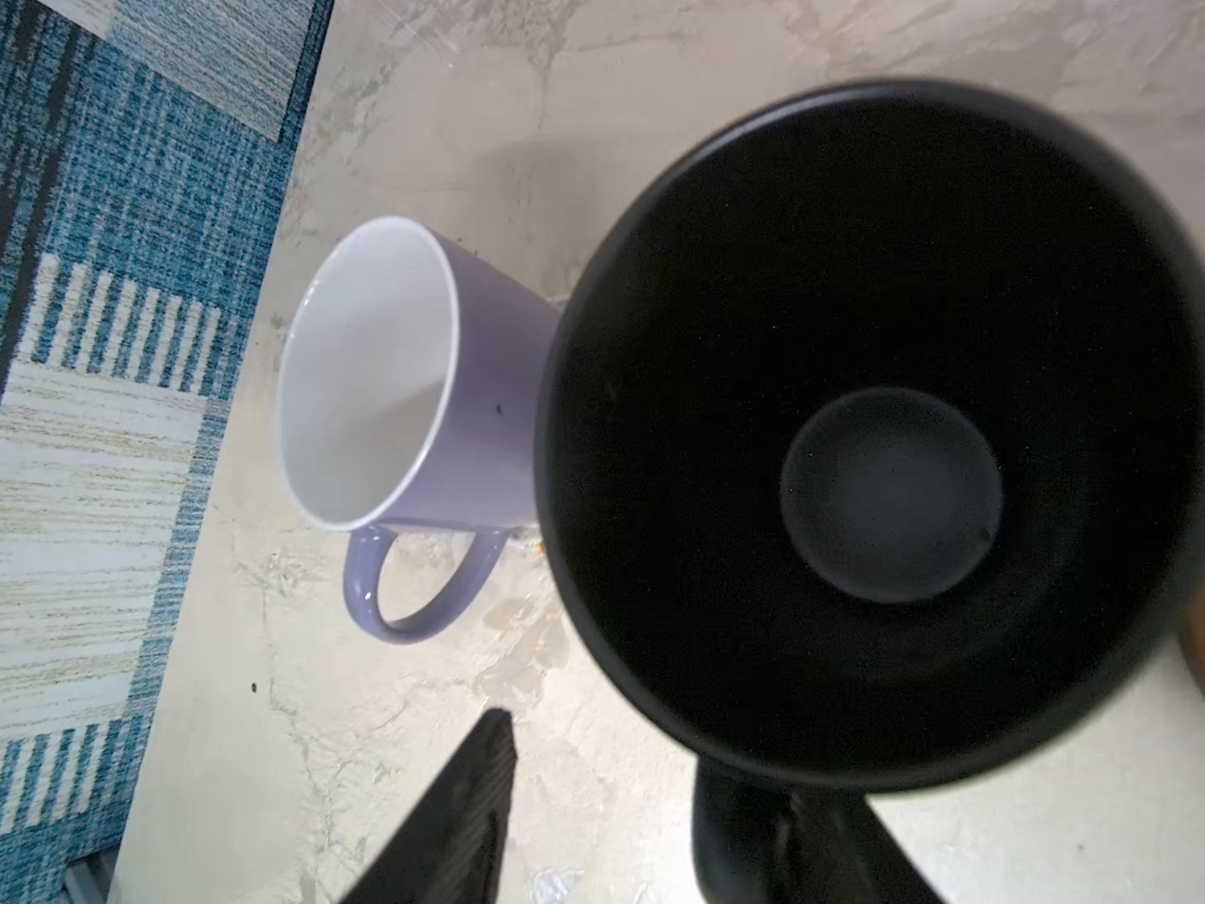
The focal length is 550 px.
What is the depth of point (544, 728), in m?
0.219
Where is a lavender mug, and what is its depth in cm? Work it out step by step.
Location: (479, 404)
Edge pixels: (384, 641), (434, 231)
Apparent size = sqrt((434 - 384)**2 + (641 - 231)**2) = 413 px
Actual size ~ 11.9 cm
Depth = focal length * actual size / apparent size = 550 * 11.9 / 413 = 15.8 cm
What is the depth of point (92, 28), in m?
0.365
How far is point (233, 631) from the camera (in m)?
0.354
